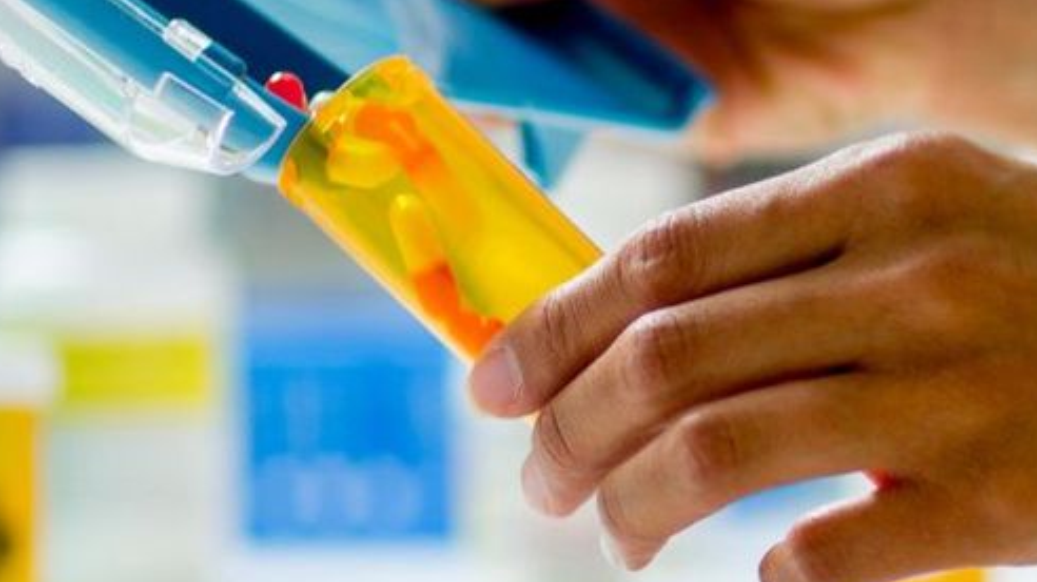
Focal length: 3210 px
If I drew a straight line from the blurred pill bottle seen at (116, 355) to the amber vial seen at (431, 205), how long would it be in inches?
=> 12 inches.
